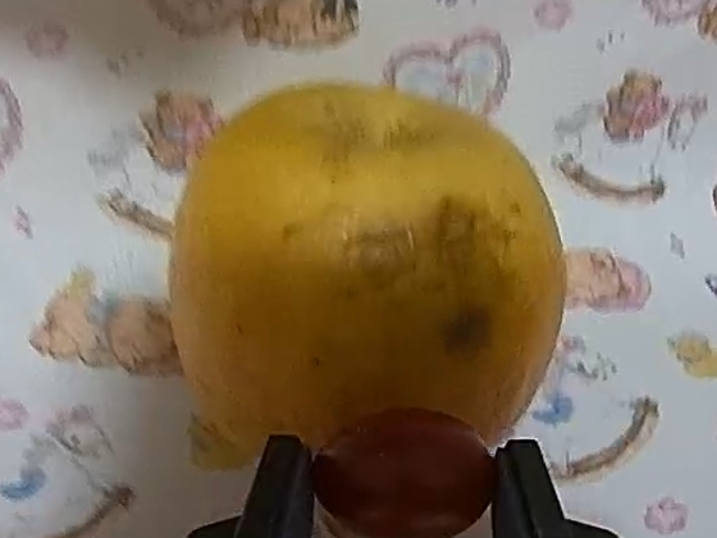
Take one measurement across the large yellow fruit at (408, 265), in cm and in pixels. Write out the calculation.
True size ≈ 7.8 cm
Opposite edges: (170, 265), (562, 265)
Size in the image = 562 - 170 = 392 px
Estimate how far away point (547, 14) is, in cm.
20.6
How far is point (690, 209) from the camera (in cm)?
25.2
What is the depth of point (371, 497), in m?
0.116
